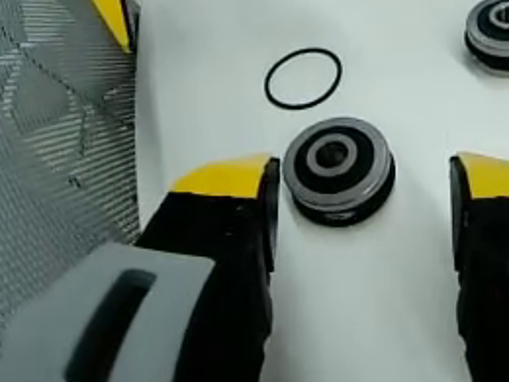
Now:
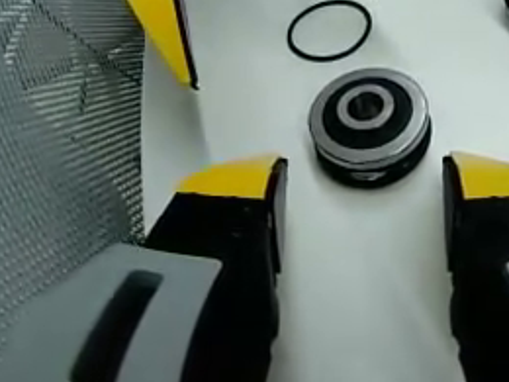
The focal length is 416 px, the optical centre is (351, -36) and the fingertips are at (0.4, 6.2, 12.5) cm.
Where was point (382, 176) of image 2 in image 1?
[352, 215]
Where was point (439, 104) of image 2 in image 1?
[405, 145]
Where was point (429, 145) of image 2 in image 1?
[394, 186]
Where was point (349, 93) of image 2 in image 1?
[317, 142]
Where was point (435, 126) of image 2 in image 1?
[399, 169]
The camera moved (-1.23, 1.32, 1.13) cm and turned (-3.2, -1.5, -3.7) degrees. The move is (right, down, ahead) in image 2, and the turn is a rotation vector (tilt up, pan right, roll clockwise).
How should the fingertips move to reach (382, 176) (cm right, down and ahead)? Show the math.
Same point in image 1: (352, 215)
Lens distortion: too large to triangulate
Estimated depth ≈ 12.3 cm
Right of the camera ≈ 1.0 cm
Down from the camera ≈ 6.9 cm
From the fingertips = (right, down, depth) − fingertips = (1.0, 6.9, 12.3) − (0.4, 6.2, 12.5) = (0.6, 0.7, -0.2) cm
Between the fingers? yes
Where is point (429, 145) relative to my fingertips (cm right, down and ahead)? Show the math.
Same point in image 1: (394, 186)
Lens distortion: too large to triangulate
Estimated depth ≈ 13.2 cm
Right of the camera ≈ 2.7 cm
Down from the camera ≈ 6.3 cm
From the fingertips = (right, down, depth) − fingertips = (2.7, 6.3, 13.2) − (0.4, 6.2, 12.5) = (2.3, 0.1, 0.7) cm
Between the fingers? maybe
